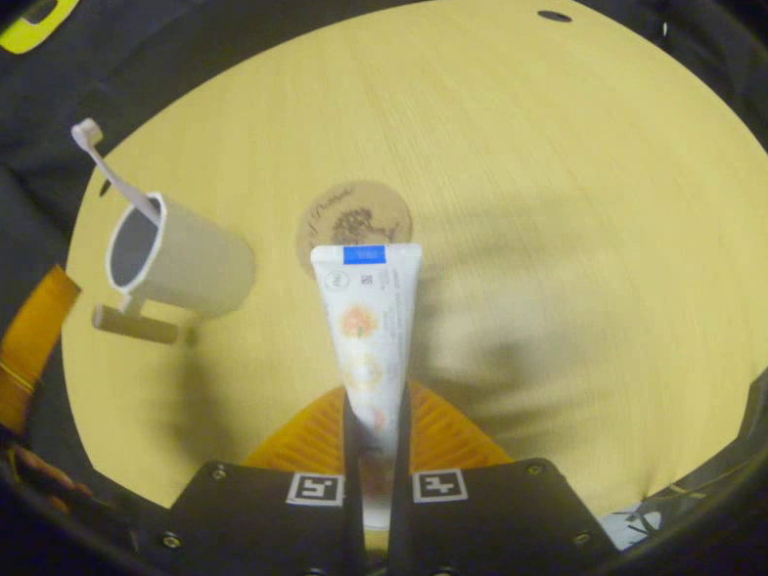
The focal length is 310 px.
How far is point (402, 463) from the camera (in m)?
0.08
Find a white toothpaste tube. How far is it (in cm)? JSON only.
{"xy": [367, 274], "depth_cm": 10.4}
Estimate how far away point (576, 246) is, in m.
0.18
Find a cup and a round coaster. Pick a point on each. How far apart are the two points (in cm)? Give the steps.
Cup: at (180, 264), depth ≈ 16.8 cm
Round coaster: at (358, 213), depth ≈ 23.2 cm
Offset across the image ≈ 11.6 cm
Depth offset = 23.2 - 16.8 = 6.4 cm
Straight-line distance = √(offset across the image² + depth offset²) = √(11.6² + 6.4²) = 13.2 cm
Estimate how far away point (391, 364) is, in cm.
11.1
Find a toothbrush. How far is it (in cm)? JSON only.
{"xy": [127, 191], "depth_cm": 14.5}
